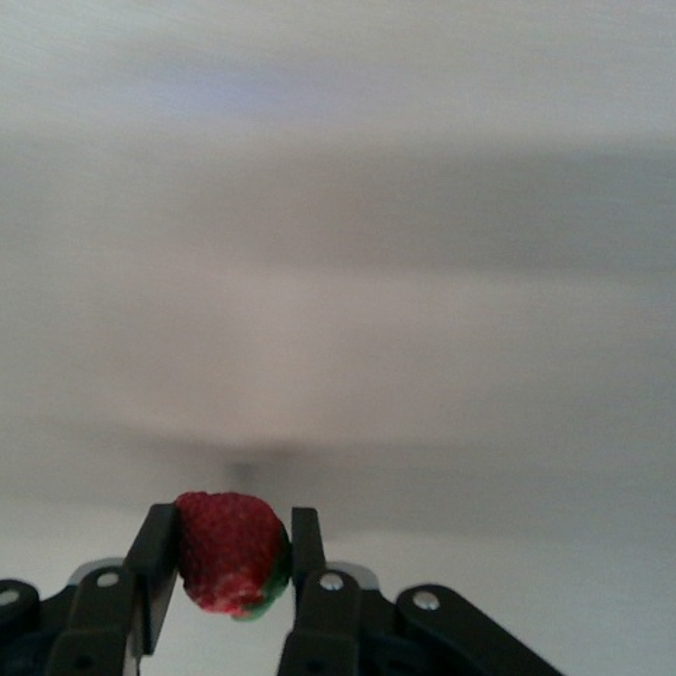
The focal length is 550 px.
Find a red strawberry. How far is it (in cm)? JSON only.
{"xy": [235, 548], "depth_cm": 14.2}
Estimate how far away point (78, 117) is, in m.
0.143
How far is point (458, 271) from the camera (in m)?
0.150
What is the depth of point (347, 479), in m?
0.181
